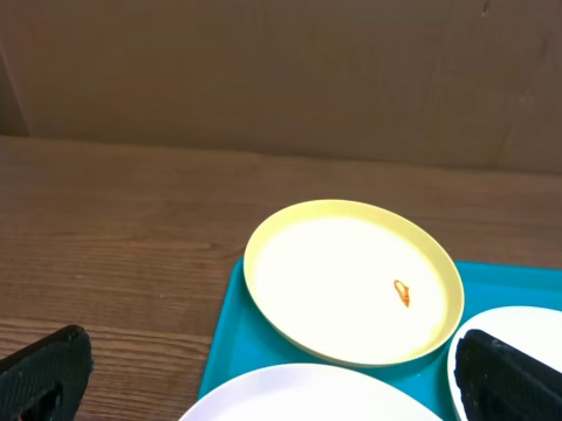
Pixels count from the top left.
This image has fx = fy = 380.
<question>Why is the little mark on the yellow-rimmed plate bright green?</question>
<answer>It isn't green; it's orange.</answer>
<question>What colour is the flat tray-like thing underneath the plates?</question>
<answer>Blue, slightly teal</answer>
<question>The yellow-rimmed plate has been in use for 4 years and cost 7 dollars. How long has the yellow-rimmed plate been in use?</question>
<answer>4 years</answer>
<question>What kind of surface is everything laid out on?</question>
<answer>A brown wood-grain surface</answer>
<question>Where along the depth axis is the spot at column 128, row 220, counting from the camera (millimetres)?</question>
<answer>approx. 421 millimetres</answer>
<question>Depth estimate for the spot at column 164, row 114, please. In millimetres, please.</question>
<answer>approx. 587 millimetres</answer>
<question>Please give distance of the yellow-green plate seen at column 353, row 281 from the spot at column 350, row 116. In millimetres, please.</question>
<answer>approx. 308 millimetres</answer>
<question>At what distance from the camera does the yellow-green plate seen at column 353, row 281 appear (millimetres)?</question>
<answer>approx. 347 millimetres</answer>
